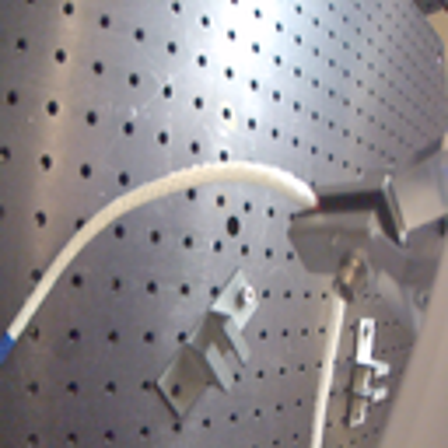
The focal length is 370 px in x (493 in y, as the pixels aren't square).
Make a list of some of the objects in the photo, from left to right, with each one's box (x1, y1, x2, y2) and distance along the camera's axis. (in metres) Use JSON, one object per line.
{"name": "metal bracket", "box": [158, 270, 259, 416], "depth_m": 0.231}
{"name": "metal bracket", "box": [350, 318, 388, 427], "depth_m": 0.362}

